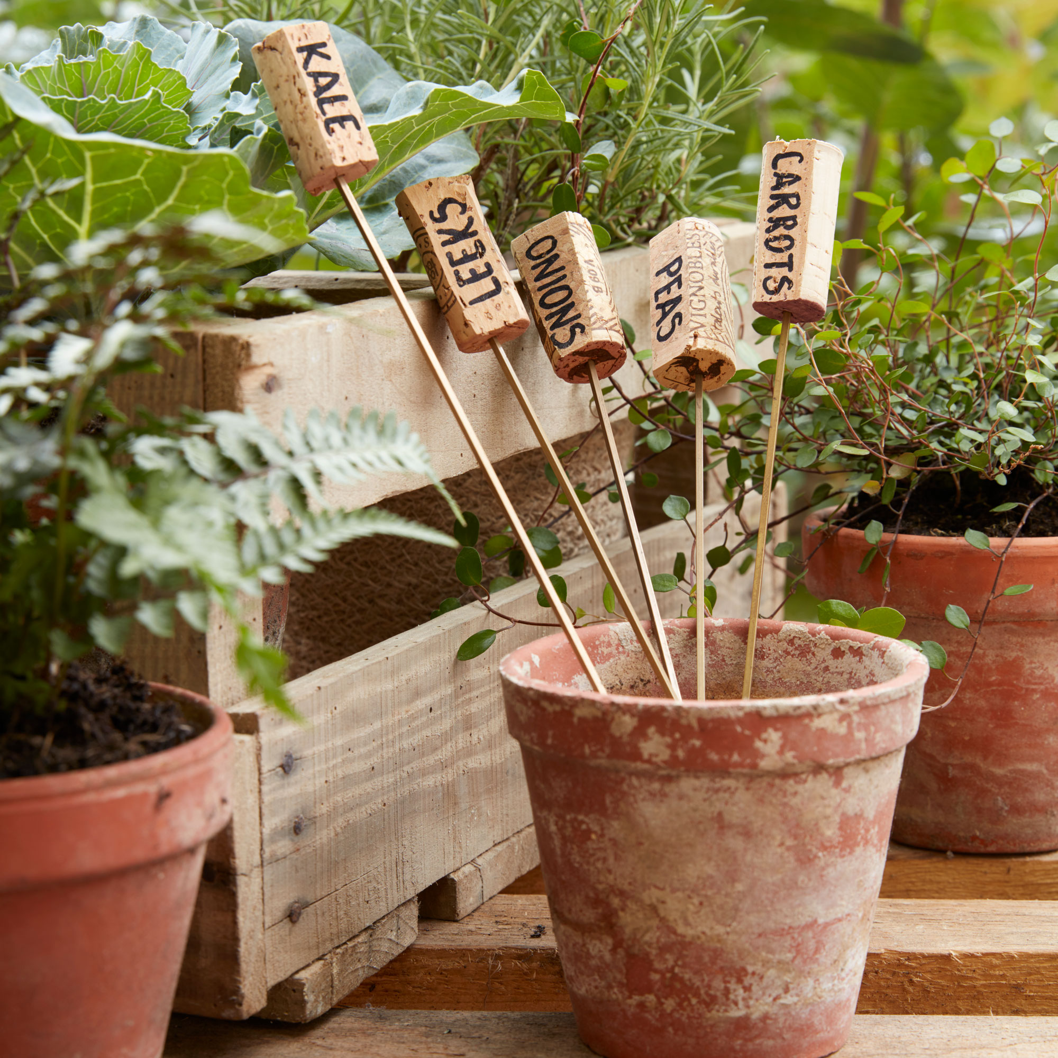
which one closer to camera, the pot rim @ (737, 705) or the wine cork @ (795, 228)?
The pot rim.

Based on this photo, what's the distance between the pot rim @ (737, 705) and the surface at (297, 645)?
216mm.

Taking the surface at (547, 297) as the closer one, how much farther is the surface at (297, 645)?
98mm.

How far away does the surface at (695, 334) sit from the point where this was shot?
463mm.

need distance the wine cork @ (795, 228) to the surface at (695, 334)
38mm.

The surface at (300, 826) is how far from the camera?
443mm.

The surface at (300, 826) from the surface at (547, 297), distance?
155mm.

